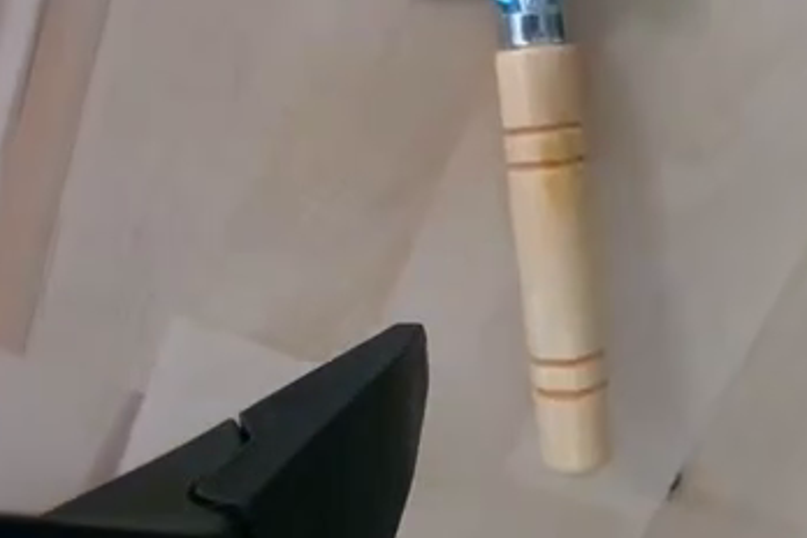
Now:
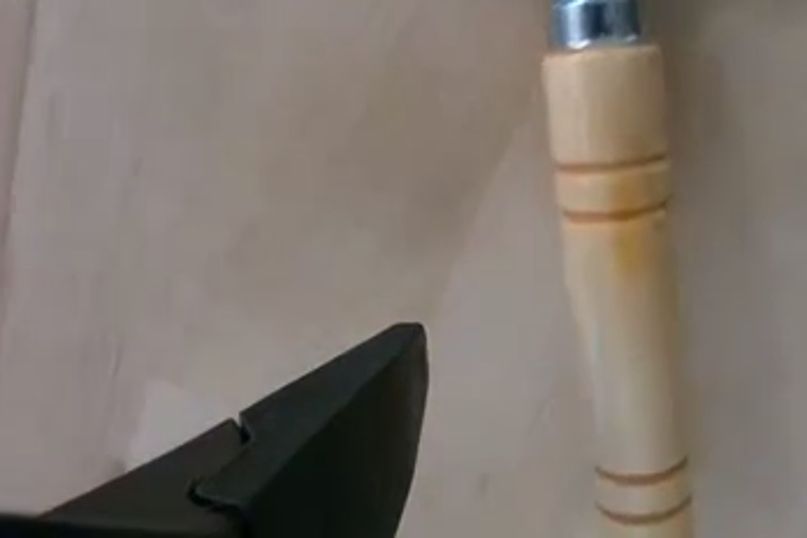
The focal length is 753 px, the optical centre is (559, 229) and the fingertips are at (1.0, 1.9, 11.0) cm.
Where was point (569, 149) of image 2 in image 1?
[514, 118]
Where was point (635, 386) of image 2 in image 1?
[561, 290]
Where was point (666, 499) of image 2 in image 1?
[584, 379]
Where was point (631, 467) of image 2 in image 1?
[557, 353]
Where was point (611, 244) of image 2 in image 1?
[544, 185]
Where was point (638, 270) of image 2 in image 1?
[564, 204]
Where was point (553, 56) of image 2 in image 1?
[502, 52]
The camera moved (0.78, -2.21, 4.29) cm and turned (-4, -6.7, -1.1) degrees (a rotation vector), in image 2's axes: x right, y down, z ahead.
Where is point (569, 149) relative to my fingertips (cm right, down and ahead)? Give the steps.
In image 1: (514, 118)
Lens distortion: small
With the camera's turn undone = (514, 118) rotated by (4, 6.7, 1.1) degrees = (605, 64)
Parallax in y = 64 - 149 = -85 px
Pixels from centre = 64 - 229 = -165 px
Depth = (focal length × move down - pixels from centre × move ahead) / parallax = (753 × (-2.21) - (-165) × 4.29) / (-85) = (-1664.13 - (-707.85)) / (-85) = -956.28 / (-85) = 11.3 cm
Right of the camera = (x - centre x) × depth / focal length = (569 - 559) × 11.3 / 753 = 0.2 cm
Down from the camera = (y - centre y) × depth / focal length = (149 - 229) × 11.3 / 753 = -1.2 cm
From the fingertips = (right, down, depth) - fingertips = (0.2, -1.2, 11.3) - (1.0, 1.9, 11.0) = (-0.8, -3.1, 0.3) cm
Would the fingertips close on that exact spot? no
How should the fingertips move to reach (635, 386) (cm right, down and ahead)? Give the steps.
In image 1: (561, 290)
Lens distortion: small
With the camera's turn undone = (561, 290) rotated by (4, 6.7, 1.1) degrees = (649, 238)
Parallax in y = 238 - 386 = -148 px
Pixels from centre = 238 - 229 = 9 px
Depth = (focal length × move down - pixels from centre × move ahead) / parallax = (753 × (-2.21) - 9 × 4.29) / (-148) = (-1664.13 - 38.61) / (-148) = -1702.74 / (-148) = 11.5 cm
Right of the camera = (x - centre x) × depth / focal length = (635 - 559) × 11.5 / 753 = 1.2 cm
Down from the camera = (y - centre y) × depth / focal length = (386 - 229) × 11.5 / 753 = 2.4 cm
From the fingertips = (right, down, depth) - fingertips = (1.2, 2.4, 11.5) - (1.0, 1.9, 11.0) = (0.2, 0.5, 0.5) cm
Would the fingertips close on that exact spot? yes
